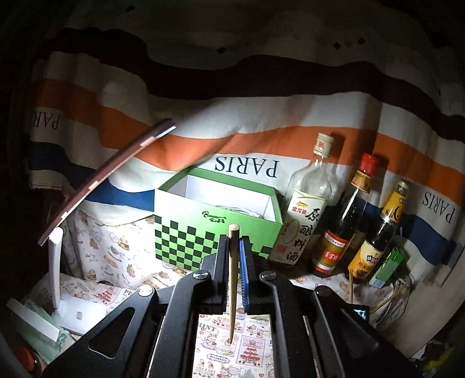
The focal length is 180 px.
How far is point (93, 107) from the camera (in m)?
0.198
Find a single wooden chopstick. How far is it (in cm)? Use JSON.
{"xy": [232, 279], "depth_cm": 12.3}
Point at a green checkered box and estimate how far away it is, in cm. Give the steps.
Location: (215, 230)
Edge pixels: (154, 208), (276, 240)
Apparent span = √((276 − 154)² + (240 − 208)²) = 126 px
Real span ≈ 17.4 cm
Depth = focal length × real span / apparent span = 180 × 17.4 / 126 = 24.9 cm
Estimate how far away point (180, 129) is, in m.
0.261
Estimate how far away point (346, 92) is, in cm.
22.4
